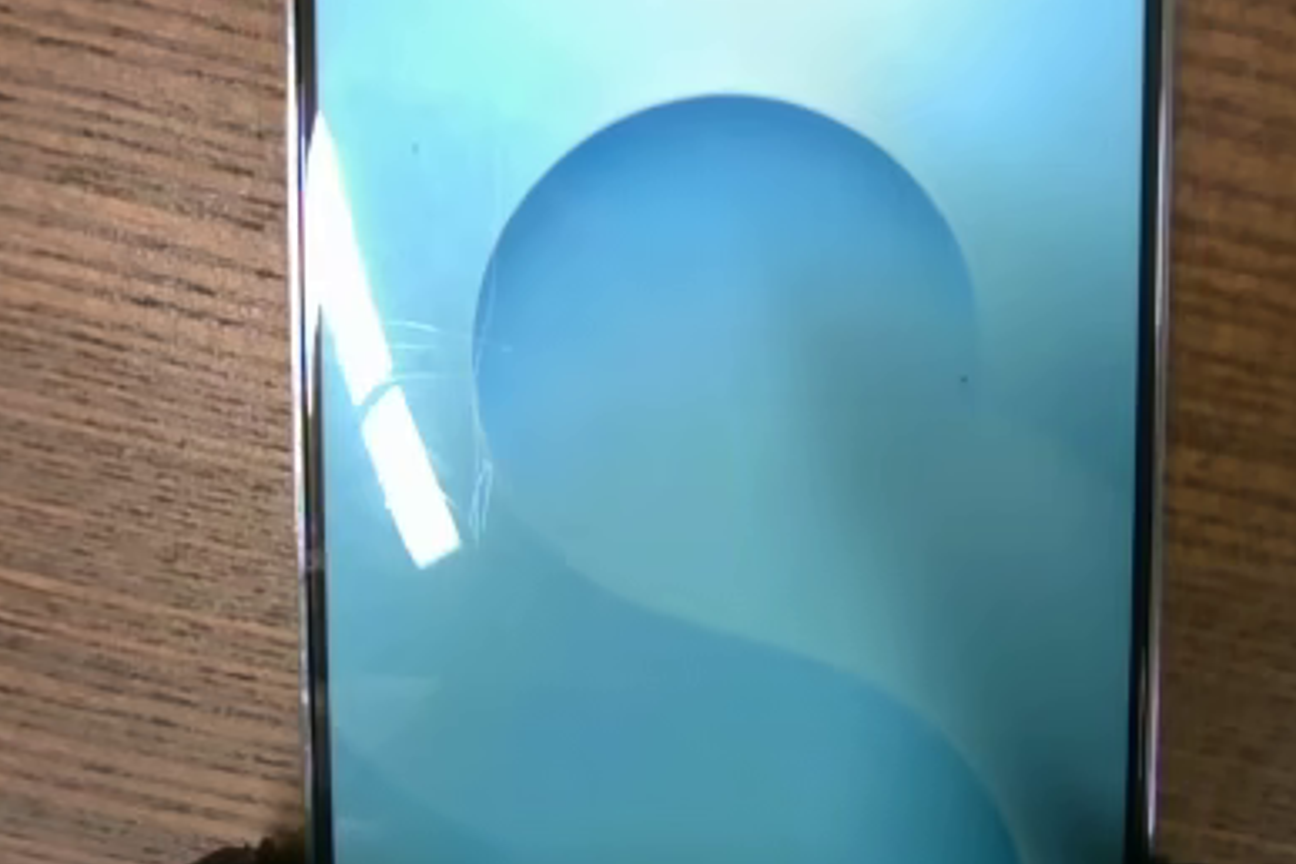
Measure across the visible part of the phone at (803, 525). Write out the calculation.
True size ≈ 7.3 cm
Edges: (303, 525), (1157, 525)
Size in pixels = 1157 − 303 = 854 px
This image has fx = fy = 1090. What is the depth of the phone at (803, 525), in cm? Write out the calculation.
Depth = focal length × true size ÷ size in pixels = 1090 × 7.3 ÷ 854 = 9.3 cm
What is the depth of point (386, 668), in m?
0.092
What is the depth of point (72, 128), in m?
0.099
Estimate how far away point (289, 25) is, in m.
0.098
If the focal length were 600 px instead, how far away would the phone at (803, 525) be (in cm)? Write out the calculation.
Depth = focal length × true size ÷ size in pixels = 600 × 7.3 ÷ 854 = 5.1 cm
